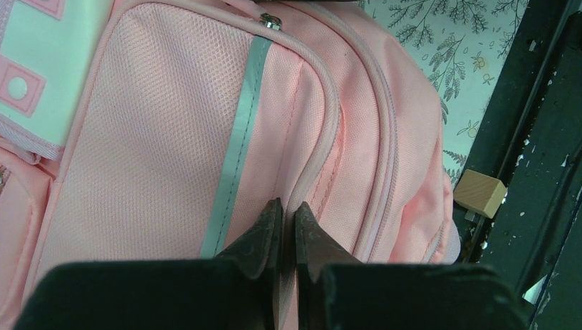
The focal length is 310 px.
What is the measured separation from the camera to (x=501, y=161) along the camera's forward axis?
10.95 inches

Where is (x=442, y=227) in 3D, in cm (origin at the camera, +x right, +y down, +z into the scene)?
(10.2, 4.2, 20.3)

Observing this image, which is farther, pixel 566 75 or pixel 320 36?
pixel 566 75

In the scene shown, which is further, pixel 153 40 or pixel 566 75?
pixel 566 75

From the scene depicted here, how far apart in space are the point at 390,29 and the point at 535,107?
150 millimetres

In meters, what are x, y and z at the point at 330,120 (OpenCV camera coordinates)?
(0.018, -0.021, 0.141)

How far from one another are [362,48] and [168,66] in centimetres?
9.9

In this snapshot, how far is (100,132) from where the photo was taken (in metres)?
0.172

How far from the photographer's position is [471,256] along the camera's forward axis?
0.909 feet

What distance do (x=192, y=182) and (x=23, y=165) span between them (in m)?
0.128

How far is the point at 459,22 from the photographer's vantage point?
0.280 m

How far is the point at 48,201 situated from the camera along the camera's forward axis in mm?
186

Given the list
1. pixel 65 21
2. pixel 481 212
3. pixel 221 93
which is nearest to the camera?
pixel 221 93

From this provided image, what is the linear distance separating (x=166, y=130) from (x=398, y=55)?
0.133 m

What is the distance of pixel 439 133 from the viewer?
18.0cm

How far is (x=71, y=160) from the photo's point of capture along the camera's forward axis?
7.08 inches

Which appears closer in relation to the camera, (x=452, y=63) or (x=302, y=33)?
(x=302, y=33)

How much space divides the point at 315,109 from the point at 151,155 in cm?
9.0

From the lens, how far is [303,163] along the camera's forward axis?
0.140 metres

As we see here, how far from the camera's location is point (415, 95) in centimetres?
17.3

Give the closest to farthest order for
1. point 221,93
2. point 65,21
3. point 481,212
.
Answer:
point 221,93 → point 65,21 → point 481,212

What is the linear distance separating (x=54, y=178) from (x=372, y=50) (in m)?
0.215

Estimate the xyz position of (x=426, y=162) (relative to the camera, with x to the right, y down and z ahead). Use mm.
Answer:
(78, -1, 175)
